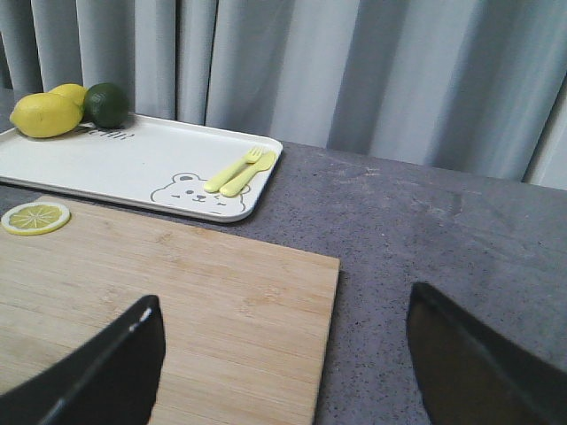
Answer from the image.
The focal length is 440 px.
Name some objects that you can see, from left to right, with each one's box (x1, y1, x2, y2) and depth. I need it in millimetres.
- wooden cutting board: [0, 197, 339, 425]; 341 mm
- white tray: [0, 114, 283, 222]; 606 mm
- gray curtain: [0, 0, 567, 180]; 686 mm
- lemon slice: [1, 202, 70, 236]; 425 mm
- yellow lemon: [10, 93, 82, 138]; 607 mm
- yellow lemon: [49, 83, 87, 107]; 666 mm
- yellow fork: [204, 146, 263, 193]; 558 mm
- yellow spoon: [220, 151, 276, 197]; 556 mm

